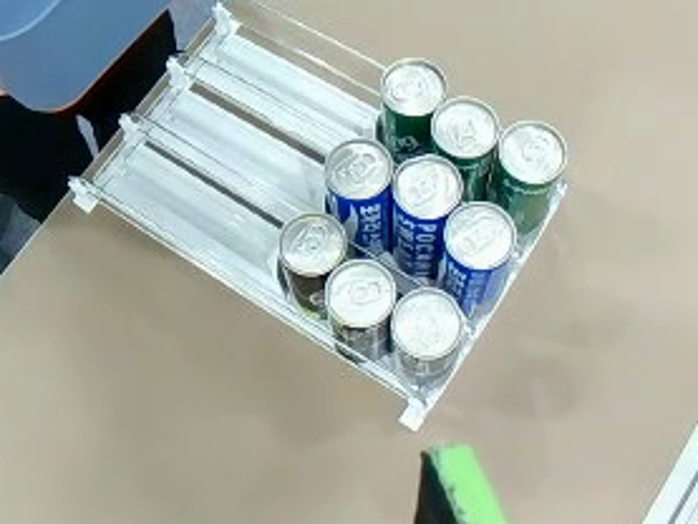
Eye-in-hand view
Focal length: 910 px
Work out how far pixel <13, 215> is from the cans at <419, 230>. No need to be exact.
1317 mm.
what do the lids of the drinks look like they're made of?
shiny silver metal
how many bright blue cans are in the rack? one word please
three
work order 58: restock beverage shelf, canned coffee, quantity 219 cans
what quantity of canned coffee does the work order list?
the work order lists 219 cans of coffee.
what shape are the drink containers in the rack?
they're cylindrical with round, flat tops.
